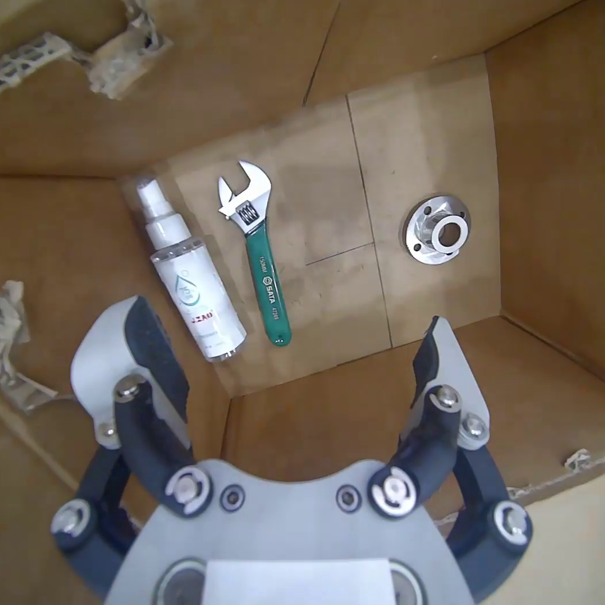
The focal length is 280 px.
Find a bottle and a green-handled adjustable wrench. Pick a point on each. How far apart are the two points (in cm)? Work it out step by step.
Bottle: pixel (182, 261), depth ≈ 19.2 cm
Green-handled adjustable wrench: pixel (246, 208), depth ≈ 21.2 cm
Offset across the image ≈ 6.1 cm
Depth offset = 21.2 - 19.2 = 2.0 cm
Distance = √(offset across the image² + depth offset²) = √(6.1² + 2.0²) = 6.4 cm
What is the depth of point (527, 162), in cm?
19.3
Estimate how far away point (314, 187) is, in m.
0.216
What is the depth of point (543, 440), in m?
0.163
